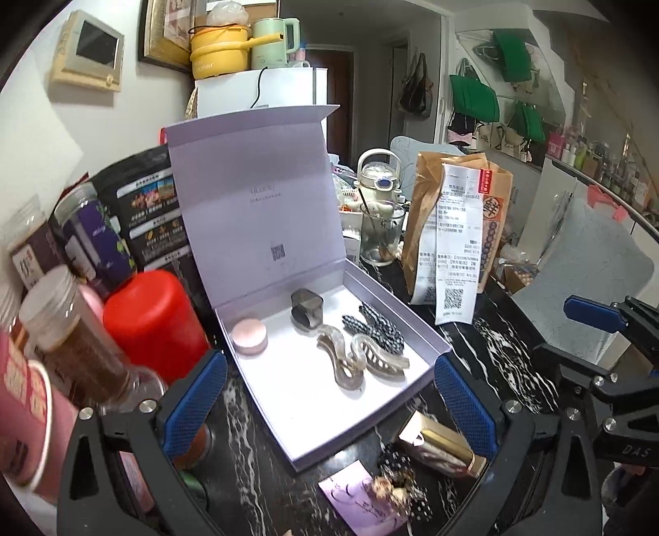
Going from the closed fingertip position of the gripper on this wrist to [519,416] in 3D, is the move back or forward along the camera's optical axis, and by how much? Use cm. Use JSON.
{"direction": "back", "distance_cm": 7.5}

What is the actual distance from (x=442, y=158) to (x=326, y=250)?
24.0 cm

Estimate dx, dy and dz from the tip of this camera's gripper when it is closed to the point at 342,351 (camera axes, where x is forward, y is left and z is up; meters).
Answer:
(0.165, -0.018, -0.052)

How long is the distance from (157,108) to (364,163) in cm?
66.0

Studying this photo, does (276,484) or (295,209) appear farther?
(295,209)

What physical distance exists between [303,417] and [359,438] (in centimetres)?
7.0

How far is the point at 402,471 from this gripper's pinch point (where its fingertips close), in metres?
0.172

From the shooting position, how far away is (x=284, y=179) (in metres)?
0.323

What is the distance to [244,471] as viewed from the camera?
0.204 meters

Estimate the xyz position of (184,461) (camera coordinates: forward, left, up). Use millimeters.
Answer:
(179, 150, -189)

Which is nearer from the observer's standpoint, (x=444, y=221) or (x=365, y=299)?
(x=444, y=221)

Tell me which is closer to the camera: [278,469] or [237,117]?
[278,469]

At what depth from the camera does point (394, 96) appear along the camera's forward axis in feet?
7.632

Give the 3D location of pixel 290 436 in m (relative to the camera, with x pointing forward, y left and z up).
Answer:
(0.241, 0.042, -0.175)

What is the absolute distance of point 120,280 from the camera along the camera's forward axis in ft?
0.645

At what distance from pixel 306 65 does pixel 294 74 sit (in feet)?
0.469

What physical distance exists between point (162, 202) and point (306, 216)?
0.199 meters

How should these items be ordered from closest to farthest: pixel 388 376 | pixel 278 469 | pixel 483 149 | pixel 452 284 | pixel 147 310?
pixel 147 310 → pixel 278 469 → pixel 388 376 → pixel 452 284 → pixel 483 149

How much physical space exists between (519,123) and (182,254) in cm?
260.4

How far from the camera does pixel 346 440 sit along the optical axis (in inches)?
8.91

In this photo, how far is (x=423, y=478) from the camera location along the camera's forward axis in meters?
0.197

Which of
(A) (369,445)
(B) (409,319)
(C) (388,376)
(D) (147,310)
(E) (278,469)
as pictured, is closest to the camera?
(D) (147,310)

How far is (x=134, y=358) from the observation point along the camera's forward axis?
0.173 meters

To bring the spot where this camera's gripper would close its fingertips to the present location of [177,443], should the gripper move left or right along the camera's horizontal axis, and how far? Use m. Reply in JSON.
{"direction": "left", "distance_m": 0.049}

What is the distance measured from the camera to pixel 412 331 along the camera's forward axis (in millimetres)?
324

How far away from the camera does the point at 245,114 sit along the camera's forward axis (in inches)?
9.26

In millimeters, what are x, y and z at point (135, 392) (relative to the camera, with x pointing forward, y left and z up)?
(154, 166, -97)
